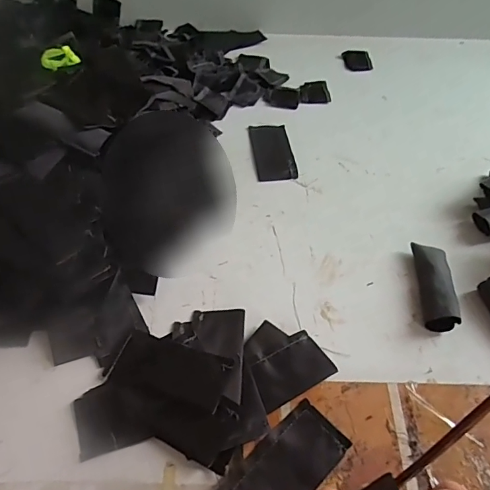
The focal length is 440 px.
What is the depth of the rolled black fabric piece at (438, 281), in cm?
47.5
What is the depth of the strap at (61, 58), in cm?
64.3
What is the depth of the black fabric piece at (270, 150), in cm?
62.5
